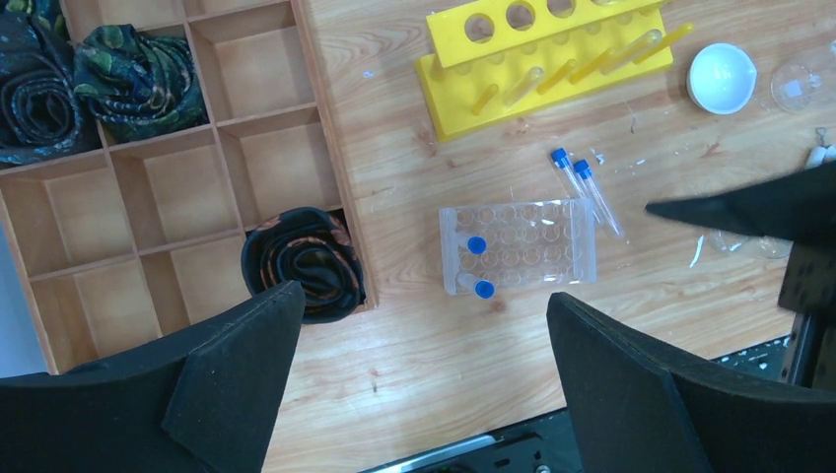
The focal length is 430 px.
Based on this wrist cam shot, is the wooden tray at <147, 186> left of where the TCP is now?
Yes.
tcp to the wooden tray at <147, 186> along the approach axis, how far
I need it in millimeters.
The gripper's remaining advance to be level with the wooden tray at <147, 186> is 186 mm.
